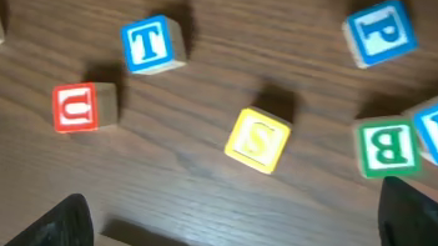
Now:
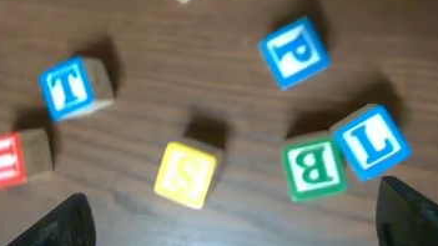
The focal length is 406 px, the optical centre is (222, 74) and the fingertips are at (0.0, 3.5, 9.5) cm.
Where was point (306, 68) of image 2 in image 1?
[392, 49]
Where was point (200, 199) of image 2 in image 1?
[270, 165]
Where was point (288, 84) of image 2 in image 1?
[371, 62]
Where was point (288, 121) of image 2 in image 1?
[360, 102]
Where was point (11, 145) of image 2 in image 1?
[86, 94]
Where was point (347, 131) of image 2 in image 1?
[427, 116]
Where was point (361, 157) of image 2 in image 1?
out of view
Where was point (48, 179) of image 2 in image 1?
[113, 131]
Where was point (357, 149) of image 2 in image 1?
[436, 134]
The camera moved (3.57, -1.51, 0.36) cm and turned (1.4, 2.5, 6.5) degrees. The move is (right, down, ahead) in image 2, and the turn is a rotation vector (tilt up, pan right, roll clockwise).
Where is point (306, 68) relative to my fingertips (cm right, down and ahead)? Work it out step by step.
In image 1: (392, 49)
Lens distortion: small
Corrected for the turn = (392, 49) rotated by (-1.4, -2.5, -6.5) degrees = (368, 42)
Parallax in x = 368 − 306 = 62 px
Pixels from centre = 368 − 222 = 146 px
Depth = (focal length × move right − pixels from centre × move ahead) / parallax = (406 × 3.57 − 146 × 0.36) / 62 = (1449.42 − 52.56) / 62 = 1396.86 / 62 = 22.5 cm
Right of the camera = (x − centre x) × depth / focal length = (306 − 222) × 22.5 / 406 = 4.7 cm
Down from the camera = (y − centre y) × depth / focal length = (68 − 74) × 22.5 / 406 = -0.3 cm
Offset = (right, down, depth) − fingertips = (4.7, -0.3, 22.5) − (0.0, 3.5, 9.5) = (4.7, -3.8, 13.0) cm
If I closed now, would that point be between the fingertips? no
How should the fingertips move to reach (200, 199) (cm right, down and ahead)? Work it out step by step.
In image 1: (270, 165)
Lens distortion: small
Corrected for the turn = (270, 165) rotated by (-1.4, -2.5, -6.5) degrees = (263, 170)
Parallax in x = 263 − 200 = 63 px
Pixels from centre = 263 − 222 = 41 px
Depth = (focal length × move right − pixels from centre × move ahead) / parallax = (406 × 3.57 − 41 × 0.36) / 63 = (1449.42 − 14.76) / 63 = 1434.66 / 63 = 22.8 cm
Right of the camera = (x − centre x) × depth / focal length = (200 − 222) × 22.8 / 406 = -1.2 cm
Down from the camera = (y − centre y) × depth / focal length = (199 − 74) × 22.8 / 406 = 7.0 cm
Offset = (right, down, depth) − fingertips = (-1.2, 7.0, 22.8) − (0.0, 3.5, 9.5) = (-1.2, 3.5, 13.3) cm
If I closed now, would that point be between the fingertips? no
